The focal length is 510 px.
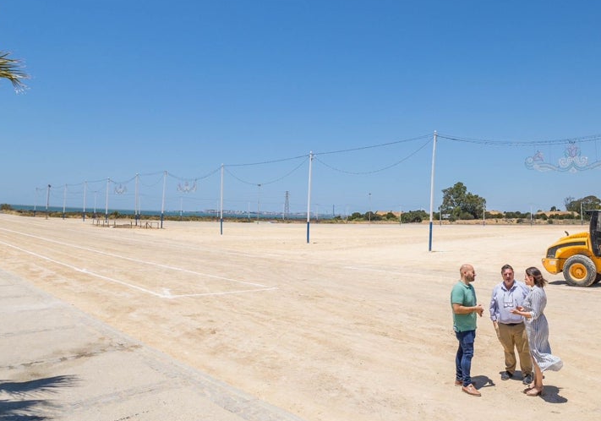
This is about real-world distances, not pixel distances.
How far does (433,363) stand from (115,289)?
408 inches

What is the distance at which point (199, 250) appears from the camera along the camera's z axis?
3149 cm

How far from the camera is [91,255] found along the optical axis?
26232 millimetres

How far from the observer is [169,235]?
50041mm

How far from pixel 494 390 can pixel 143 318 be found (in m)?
7.41

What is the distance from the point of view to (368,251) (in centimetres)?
3267

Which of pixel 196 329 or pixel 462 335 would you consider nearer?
pixel 462 335

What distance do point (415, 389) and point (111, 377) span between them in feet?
13.5

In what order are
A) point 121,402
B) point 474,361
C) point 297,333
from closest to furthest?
point 121,402 < point 474,361 < point 297,333

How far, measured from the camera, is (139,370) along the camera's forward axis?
7.70m

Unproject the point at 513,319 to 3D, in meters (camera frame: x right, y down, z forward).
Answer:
(2.80, 1.41, 6.81)

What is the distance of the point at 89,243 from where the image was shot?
115 feet

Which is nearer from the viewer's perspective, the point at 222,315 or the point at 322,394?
the point at 322,394

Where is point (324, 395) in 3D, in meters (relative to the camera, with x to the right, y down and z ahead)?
(0.32, 2.30, 6.78)

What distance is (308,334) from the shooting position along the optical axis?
1007 centimetres

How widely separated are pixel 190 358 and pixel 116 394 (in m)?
1.74

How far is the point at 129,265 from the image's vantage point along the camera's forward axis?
22.0 m

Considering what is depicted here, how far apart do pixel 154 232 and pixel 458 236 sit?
31.0m

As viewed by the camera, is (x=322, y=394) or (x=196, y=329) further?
(x=196, y=329)

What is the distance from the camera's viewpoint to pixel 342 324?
36.0 ft

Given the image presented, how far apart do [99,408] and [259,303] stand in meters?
7.09

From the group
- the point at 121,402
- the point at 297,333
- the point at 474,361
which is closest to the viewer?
the point at 121,402

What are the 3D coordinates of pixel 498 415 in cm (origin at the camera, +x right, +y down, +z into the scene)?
(230, 234, 613)
